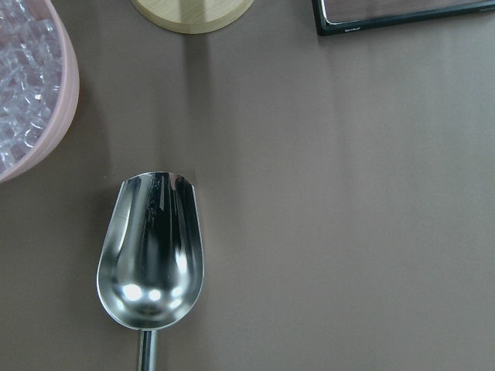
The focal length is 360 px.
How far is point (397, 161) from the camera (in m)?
0.386
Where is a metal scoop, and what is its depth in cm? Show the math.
Position in the image: (150, 267)
Edge pixels: (137, 329), (173, 174)
Apparent span = √((173 − 137)² + (329 − 174)²) = 159 px
Actual span ≈ 15.1 cm
Depth = focal length × actual span / apparent span = 360 × 15.1 / 159 = 34.2 cm
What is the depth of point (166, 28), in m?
0.374
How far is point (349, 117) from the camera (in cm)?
38.4
